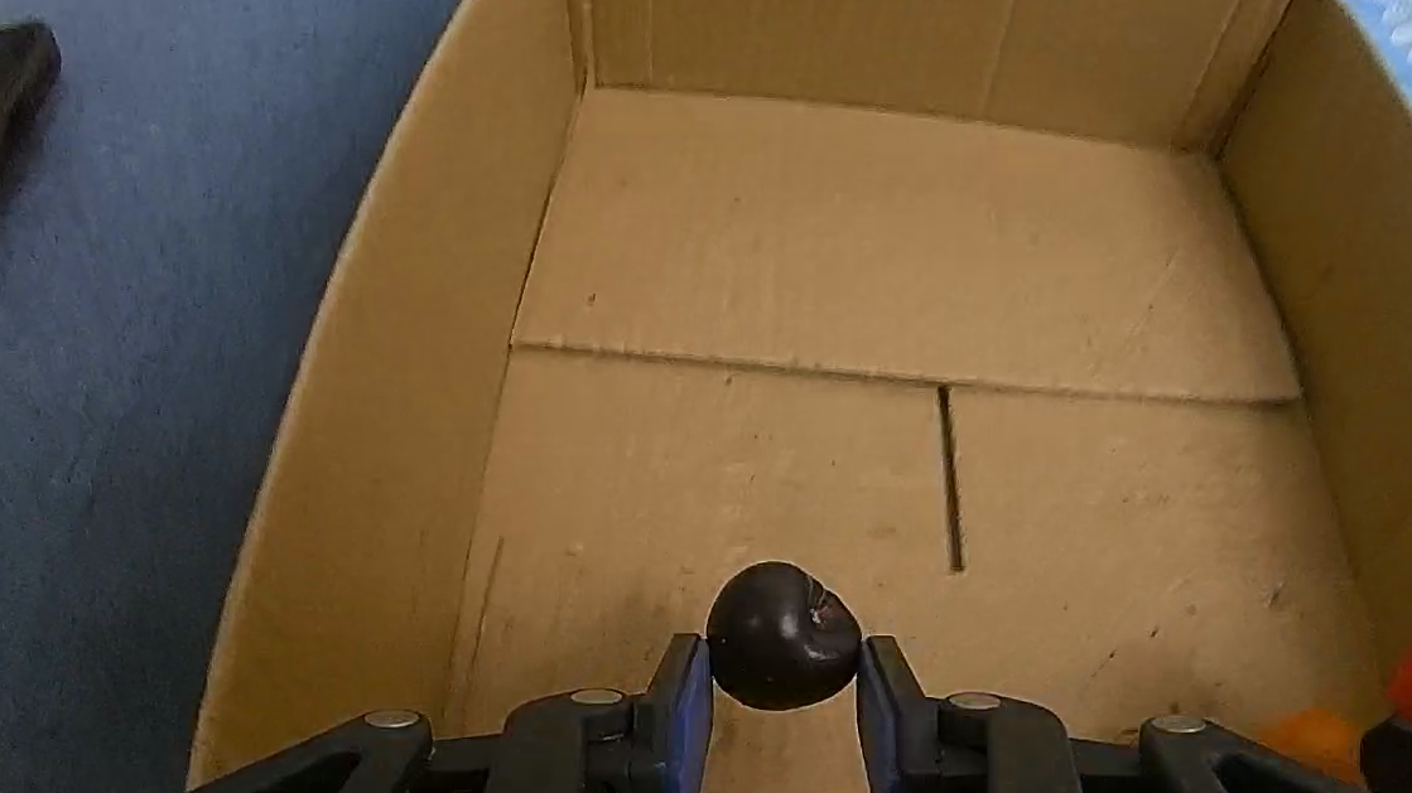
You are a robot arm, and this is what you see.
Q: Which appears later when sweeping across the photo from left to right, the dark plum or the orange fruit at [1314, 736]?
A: The orange fruit.
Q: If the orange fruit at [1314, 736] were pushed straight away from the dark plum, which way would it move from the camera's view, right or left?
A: Right.
